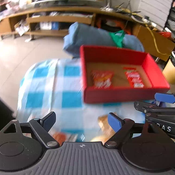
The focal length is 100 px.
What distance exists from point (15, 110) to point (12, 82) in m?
0.246

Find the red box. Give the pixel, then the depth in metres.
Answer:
[123, 93], 0.231 metres

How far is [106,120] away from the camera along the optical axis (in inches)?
9.10

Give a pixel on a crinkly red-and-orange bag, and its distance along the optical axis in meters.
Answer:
(102, 79), 0.291 meters

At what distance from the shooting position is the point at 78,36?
0.322 m

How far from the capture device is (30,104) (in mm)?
246

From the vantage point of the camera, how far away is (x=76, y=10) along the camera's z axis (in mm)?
659

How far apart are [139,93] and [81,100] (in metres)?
0.158

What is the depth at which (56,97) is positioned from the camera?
0.265 m

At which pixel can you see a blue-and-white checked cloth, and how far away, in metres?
(45, 86), 0.282 metres

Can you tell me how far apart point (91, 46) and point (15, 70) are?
2.271ft

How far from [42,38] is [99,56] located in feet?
3.164

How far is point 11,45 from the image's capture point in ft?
2.977

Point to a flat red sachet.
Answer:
[134,79]

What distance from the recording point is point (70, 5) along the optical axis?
730 millimetres

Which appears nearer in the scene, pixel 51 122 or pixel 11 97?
pixel 51 122

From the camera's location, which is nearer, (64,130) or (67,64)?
(64,130)

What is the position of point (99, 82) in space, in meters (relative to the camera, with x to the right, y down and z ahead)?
(0.033, -0.015, 0.286)

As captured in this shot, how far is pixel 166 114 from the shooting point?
0.089m

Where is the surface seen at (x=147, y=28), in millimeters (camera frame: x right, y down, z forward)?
(511, -493, 624)

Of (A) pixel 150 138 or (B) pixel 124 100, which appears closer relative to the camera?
(A) pixel 150 138
